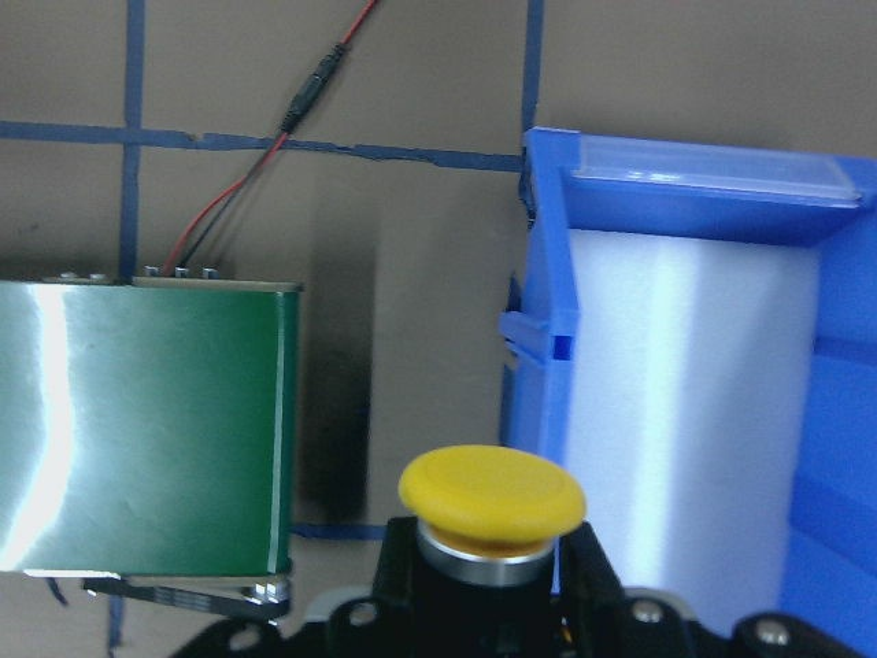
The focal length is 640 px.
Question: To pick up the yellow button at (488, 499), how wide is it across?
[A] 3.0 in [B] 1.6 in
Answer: [B] 1.6 in

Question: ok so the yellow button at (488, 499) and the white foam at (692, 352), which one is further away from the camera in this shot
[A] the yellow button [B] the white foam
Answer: [B] the white foam

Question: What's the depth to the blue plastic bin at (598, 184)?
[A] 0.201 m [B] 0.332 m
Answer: [B] 0.332 m

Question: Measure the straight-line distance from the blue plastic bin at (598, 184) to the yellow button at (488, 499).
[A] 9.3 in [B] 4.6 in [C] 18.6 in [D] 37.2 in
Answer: [A] 9.3 in

